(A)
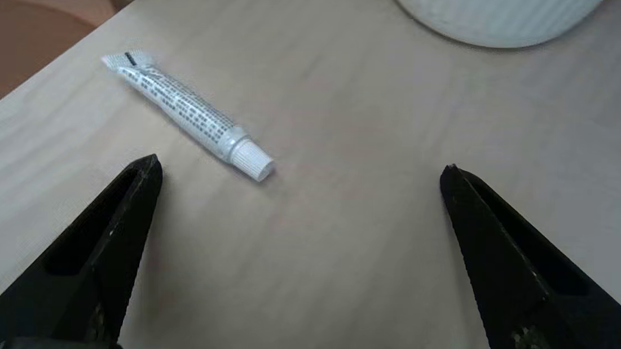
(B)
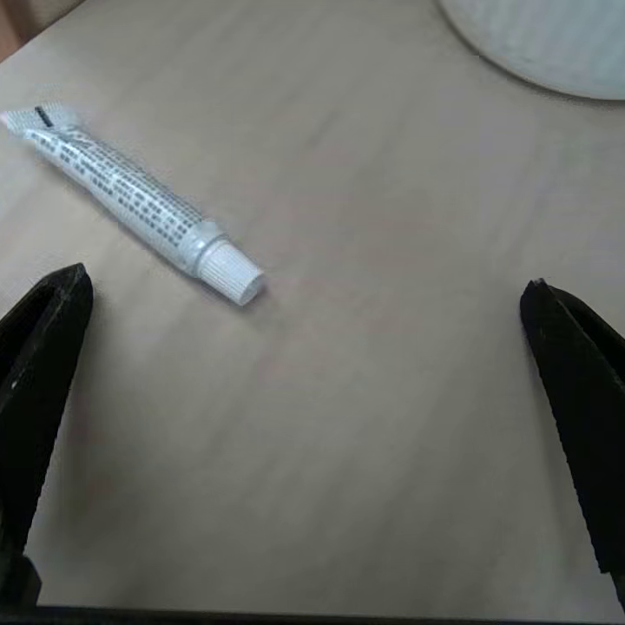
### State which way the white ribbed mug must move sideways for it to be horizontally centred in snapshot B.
Left

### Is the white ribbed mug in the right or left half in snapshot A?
Right

